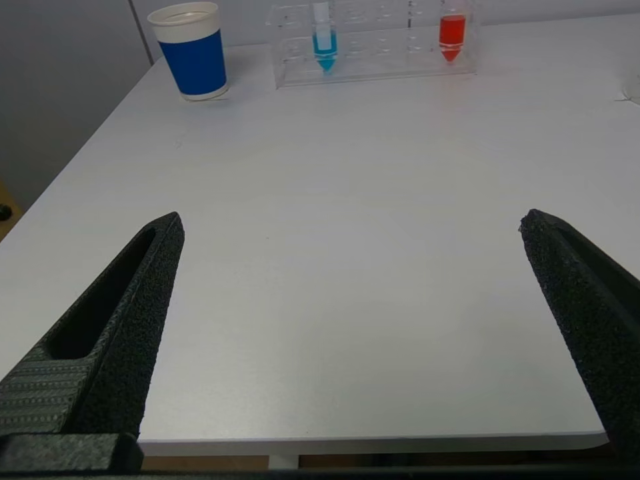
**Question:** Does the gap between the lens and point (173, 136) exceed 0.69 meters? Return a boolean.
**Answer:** False

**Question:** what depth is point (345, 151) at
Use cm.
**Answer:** Around 39.6 centimeters

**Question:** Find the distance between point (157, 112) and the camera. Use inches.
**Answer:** Around 19.5 inches

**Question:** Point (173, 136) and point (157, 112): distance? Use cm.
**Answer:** Around 6.7 centimeters

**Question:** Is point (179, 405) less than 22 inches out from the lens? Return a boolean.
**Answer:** True

